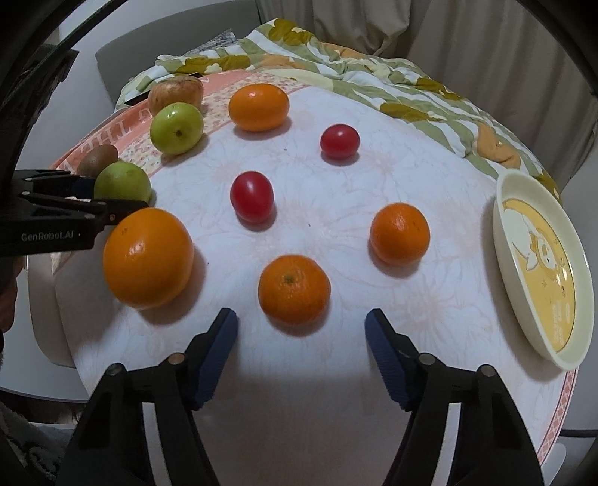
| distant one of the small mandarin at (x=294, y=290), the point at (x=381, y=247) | The point at (x=381, y=247) |
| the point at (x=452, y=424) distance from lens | 9 cm |
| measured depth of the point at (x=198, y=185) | 17 cm |
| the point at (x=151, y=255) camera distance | 9 cm |
